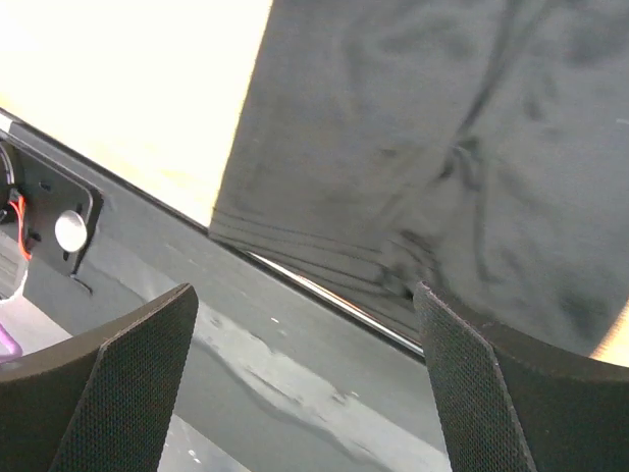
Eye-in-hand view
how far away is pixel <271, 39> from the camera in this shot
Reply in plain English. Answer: The estimated depth of pixel <271, 39> from the camera is 22.6 cm.
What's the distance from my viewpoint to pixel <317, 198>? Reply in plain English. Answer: The camera sees pixel <317, 198> at a depth of 22.3 cm.
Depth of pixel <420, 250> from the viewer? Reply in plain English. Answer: From the lens, pixel <420, 250> is about 20.6 cm away.
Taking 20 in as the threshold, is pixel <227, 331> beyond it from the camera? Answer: No
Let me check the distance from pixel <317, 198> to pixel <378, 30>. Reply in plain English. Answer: A string stretched from pixel <317, 198> to pixel <378, 30> would measure 9.2 cm.
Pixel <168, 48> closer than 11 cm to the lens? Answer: No
